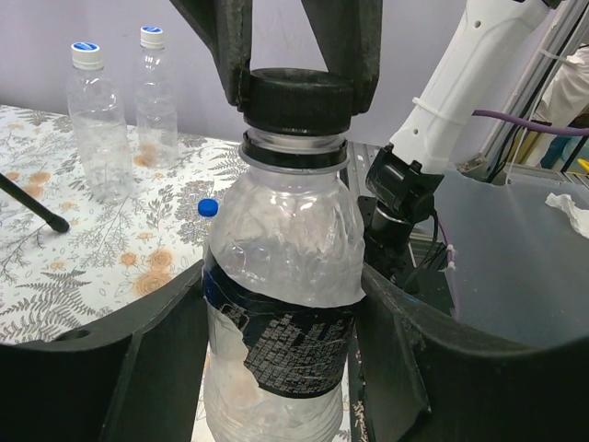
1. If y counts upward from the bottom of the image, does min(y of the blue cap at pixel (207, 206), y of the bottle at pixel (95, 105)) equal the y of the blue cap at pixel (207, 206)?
yes
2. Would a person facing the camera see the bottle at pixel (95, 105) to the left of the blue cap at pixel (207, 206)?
no
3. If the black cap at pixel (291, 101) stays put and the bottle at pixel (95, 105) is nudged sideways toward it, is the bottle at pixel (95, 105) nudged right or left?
right
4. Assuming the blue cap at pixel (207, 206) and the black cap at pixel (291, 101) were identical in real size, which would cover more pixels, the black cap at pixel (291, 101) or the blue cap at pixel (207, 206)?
the black cap
